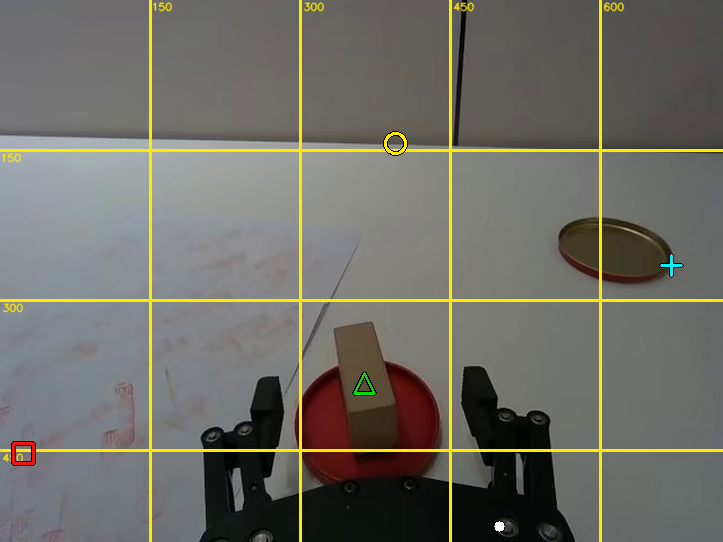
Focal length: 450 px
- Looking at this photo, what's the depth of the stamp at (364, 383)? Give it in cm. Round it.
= 18
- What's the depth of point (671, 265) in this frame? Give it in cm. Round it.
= 28
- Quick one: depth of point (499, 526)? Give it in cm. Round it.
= 10
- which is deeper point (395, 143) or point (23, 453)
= point (395, 143)
